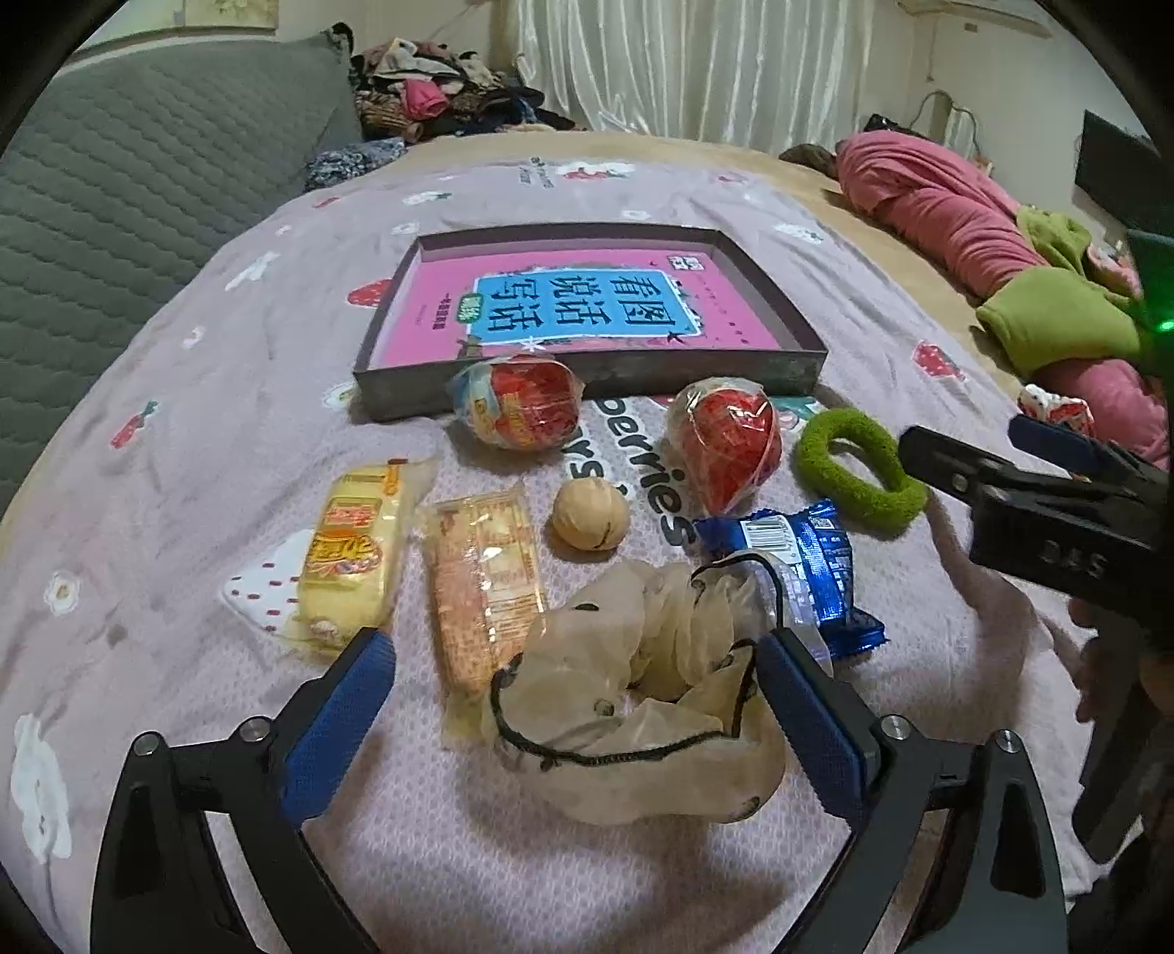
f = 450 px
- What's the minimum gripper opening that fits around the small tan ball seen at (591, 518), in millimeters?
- 34 mm.
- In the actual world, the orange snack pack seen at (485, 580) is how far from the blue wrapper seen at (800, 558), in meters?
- 0.120 m.
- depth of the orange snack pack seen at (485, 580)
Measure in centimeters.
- 15.9 cm.
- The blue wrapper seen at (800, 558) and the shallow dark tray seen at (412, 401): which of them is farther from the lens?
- The shallow dark tray.
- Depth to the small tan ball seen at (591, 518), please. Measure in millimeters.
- 183 mm.
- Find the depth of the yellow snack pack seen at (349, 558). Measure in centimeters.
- 15.8 cm.
